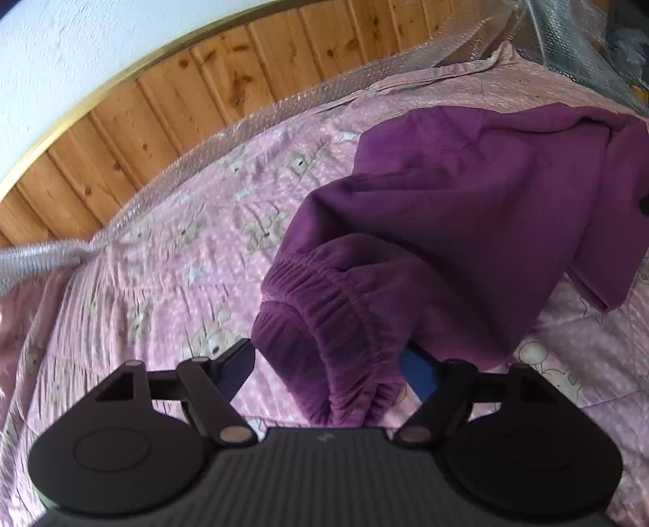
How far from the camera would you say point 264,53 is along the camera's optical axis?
373 millimetres

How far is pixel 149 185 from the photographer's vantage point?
0.40 meters

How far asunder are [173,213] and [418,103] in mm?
420

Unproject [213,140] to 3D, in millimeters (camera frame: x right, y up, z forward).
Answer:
(-179, 219, 422)

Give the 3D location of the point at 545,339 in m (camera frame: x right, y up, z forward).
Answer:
(0.149, -0.041, 0.166)

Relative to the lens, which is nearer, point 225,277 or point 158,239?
point 225,277

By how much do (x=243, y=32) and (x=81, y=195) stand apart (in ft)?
1.19

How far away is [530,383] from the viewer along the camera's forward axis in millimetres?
78

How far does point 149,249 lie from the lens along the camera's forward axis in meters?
0.36

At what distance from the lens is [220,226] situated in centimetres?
34.6

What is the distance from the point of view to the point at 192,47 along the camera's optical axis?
318mm

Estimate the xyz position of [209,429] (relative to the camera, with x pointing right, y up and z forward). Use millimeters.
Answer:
(-27, -35, 61)

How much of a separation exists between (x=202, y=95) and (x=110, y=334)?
0.36m

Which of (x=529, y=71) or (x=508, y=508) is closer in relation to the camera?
(x=508, y=508)

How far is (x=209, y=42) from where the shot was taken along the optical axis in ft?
1.06

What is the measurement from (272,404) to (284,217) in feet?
0.64

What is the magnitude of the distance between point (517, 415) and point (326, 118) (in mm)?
476

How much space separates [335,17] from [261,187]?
0.34 metres

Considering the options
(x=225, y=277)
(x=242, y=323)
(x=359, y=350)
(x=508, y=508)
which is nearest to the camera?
(x=508, y=508)

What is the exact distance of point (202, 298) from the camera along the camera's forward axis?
282 millimetres

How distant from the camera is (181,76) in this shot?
0.34 m

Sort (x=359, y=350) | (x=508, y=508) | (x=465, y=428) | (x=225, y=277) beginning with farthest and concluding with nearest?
1. (x=225, y=277)
2. (x=359, y=350)
3. (x=465, y=428)
4. (x=508, y=508)

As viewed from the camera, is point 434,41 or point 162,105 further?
point 434,41
